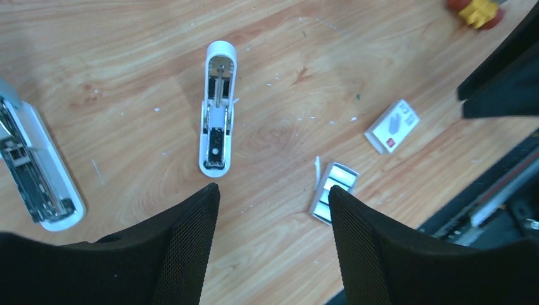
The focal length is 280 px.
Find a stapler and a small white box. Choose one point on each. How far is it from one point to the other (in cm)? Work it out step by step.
Stapler: pixel (28, 152), depth ≈ 19.2 cm
Small white box: pixel (393, 125), depth ≈ 28.3 cm
Gap across the image ≈ 29.9 cm
Depth gap = 28.3 - 19.2 = 9.1 cm
Distance = √(gap across the image² + depth gap²) = √(29.9² + 9.1²) = 31.3 cm
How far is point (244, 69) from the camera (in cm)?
26.7
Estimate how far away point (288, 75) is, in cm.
27.8
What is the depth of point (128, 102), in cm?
23.8
